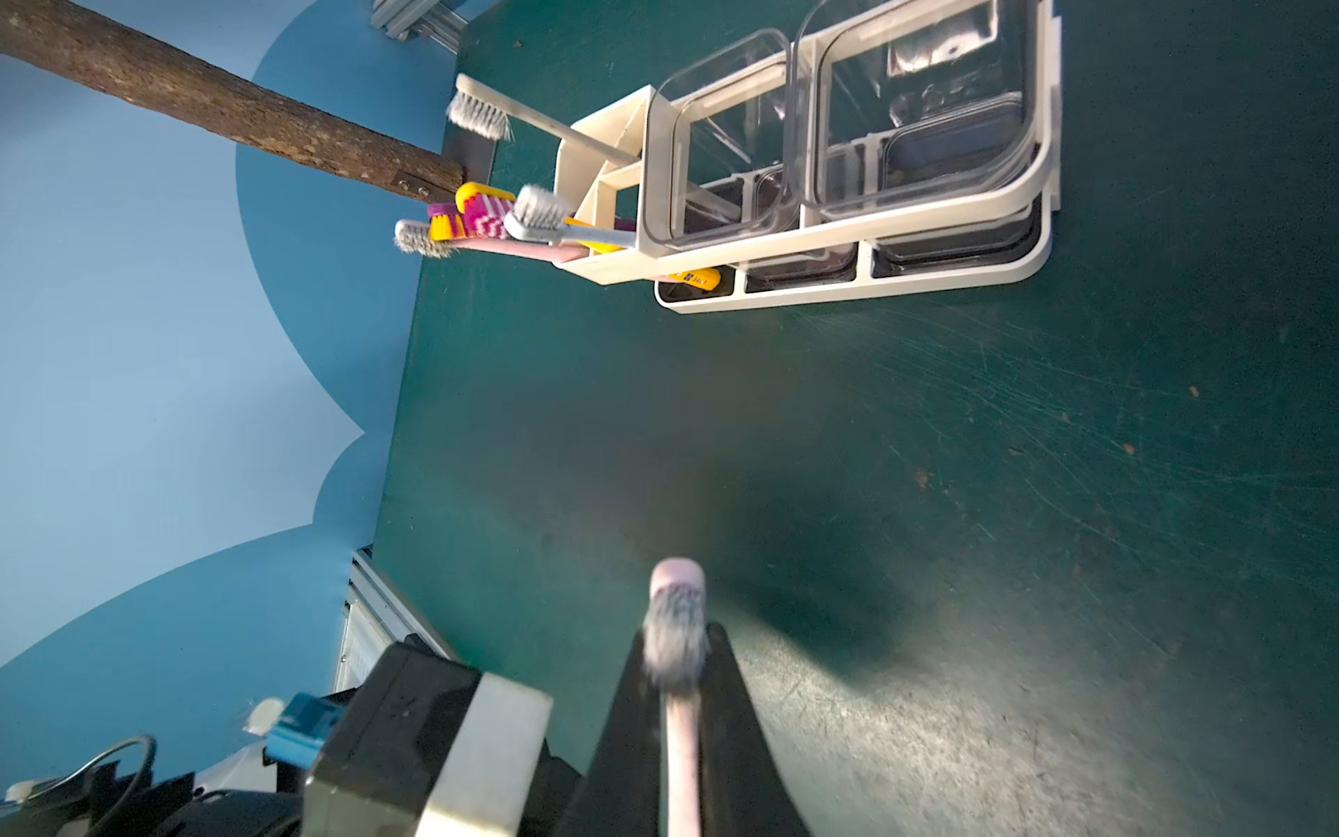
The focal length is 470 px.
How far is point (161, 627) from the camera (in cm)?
53.8
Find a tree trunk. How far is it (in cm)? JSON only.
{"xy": [267, 126], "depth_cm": 43.9}
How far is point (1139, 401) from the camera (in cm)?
19.5
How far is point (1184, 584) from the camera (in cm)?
18.1
